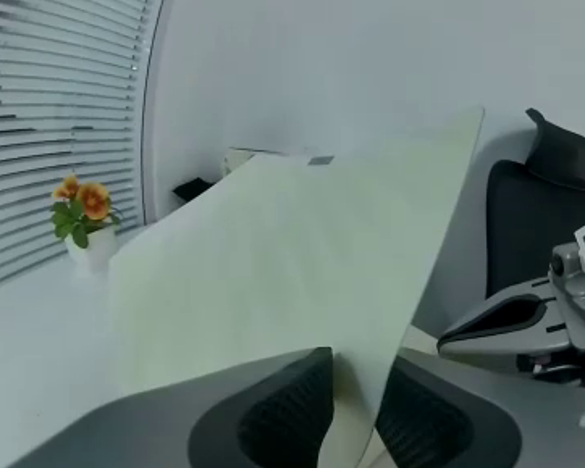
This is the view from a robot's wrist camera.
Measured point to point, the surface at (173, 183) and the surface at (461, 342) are 69.5 cm apart.
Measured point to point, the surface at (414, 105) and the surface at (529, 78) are 34.2 cm apart.
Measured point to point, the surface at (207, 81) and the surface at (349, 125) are 42.4 cm apart.
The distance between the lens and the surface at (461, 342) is 14.1 cm.
